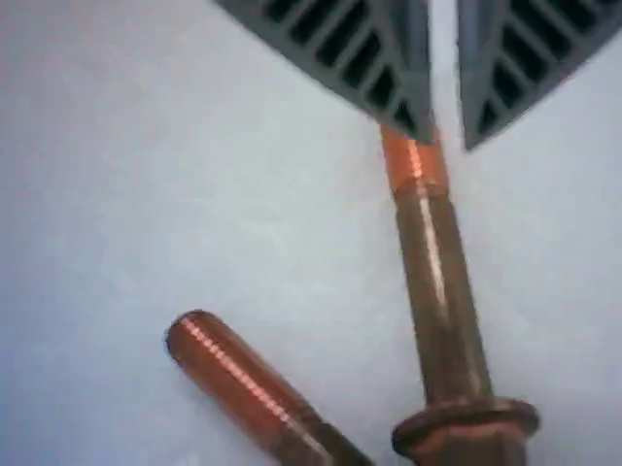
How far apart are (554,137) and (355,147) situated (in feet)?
0.23

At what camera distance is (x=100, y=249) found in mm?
174

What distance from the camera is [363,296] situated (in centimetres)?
18.7

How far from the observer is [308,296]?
7.34 inches

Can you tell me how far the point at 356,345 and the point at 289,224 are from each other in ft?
0.22

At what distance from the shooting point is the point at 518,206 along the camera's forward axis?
169 mm

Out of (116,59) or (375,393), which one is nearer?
(116,59)

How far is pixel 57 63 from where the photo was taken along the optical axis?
14.5 cm

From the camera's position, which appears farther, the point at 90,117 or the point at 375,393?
the point at 375,393

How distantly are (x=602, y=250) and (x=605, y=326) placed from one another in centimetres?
4.0

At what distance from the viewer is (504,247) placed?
177mm

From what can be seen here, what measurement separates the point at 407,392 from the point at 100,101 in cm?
18.0

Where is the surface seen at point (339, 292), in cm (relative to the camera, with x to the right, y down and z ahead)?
(1.7, 2.8, 18.6)

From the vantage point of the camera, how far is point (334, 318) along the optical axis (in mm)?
192

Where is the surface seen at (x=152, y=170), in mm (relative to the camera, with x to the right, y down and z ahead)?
(-54, -21, 161)

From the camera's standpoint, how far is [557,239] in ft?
0.57

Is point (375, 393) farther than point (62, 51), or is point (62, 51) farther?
point (375, 393)

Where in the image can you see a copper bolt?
(438, 291)
